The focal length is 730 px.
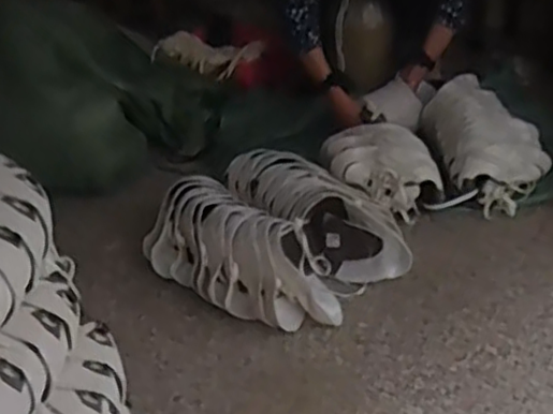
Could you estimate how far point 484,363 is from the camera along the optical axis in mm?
1184

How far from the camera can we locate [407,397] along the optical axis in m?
1.129

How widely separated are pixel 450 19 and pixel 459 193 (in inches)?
22.41

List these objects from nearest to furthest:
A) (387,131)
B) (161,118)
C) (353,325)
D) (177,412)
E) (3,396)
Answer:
1. (3,396)
2. (177,412)
3. (353,325)
4. (387,131)
5. (161,118)

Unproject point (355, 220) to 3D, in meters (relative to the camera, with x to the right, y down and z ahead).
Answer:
(0.149, 0.025, 1.374)

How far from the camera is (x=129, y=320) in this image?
133.3cm

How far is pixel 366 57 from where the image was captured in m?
2.057

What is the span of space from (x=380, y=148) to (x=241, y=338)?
21.15 inches

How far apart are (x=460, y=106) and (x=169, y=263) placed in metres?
0.800

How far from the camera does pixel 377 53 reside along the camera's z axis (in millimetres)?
2057

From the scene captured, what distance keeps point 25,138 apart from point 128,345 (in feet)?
2.117

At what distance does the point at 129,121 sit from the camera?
5.550ft

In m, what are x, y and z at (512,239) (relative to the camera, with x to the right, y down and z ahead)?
(0.479, 0.066, 1.481)

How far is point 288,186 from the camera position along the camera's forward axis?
1.477 m

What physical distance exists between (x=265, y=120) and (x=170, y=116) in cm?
29.4

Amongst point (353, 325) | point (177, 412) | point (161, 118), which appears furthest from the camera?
point (161, 118)

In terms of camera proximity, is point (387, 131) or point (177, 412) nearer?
point (177, 412)

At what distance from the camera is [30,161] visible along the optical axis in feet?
5.499

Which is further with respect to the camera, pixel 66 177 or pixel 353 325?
pixel 66 177

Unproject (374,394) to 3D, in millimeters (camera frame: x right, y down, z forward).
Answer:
(153, 293, 1141)

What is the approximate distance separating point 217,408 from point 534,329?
0.552 m

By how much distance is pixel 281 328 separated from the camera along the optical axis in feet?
4.168

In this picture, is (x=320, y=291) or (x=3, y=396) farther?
(x=320, y=291)
